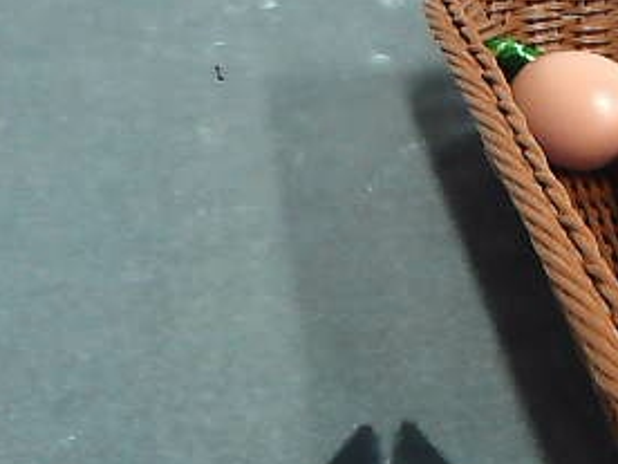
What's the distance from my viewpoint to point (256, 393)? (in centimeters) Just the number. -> 29.7
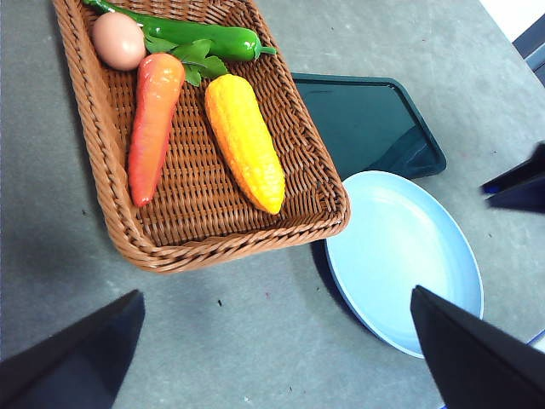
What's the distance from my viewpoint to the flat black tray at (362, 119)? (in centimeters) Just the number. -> 51.1
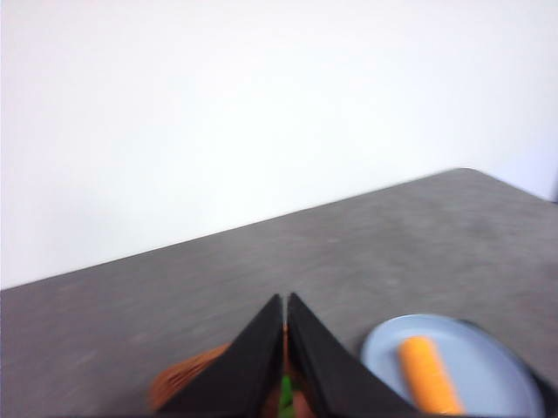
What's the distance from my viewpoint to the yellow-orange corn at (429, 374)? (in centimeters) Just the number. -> 47.9
